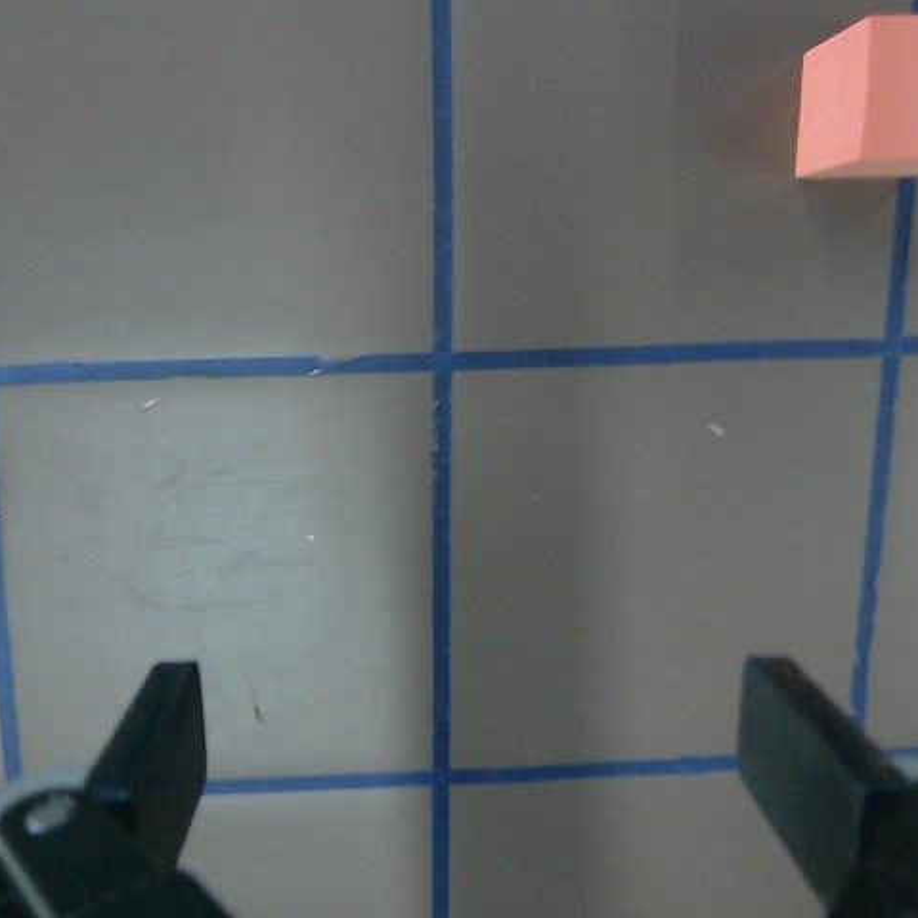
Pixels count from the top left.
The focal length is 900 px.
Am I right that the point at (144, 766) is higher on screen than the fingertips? no
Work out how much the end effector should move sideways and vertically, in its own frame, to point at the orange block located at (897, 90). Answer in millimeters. 202 millimeters to the right, then 149 millimeters up
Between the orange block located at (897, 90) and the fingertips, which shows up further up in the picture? the orange block located at (897, 90)
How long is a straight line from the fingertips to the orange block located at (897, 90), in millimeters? approx. 375 millimeters
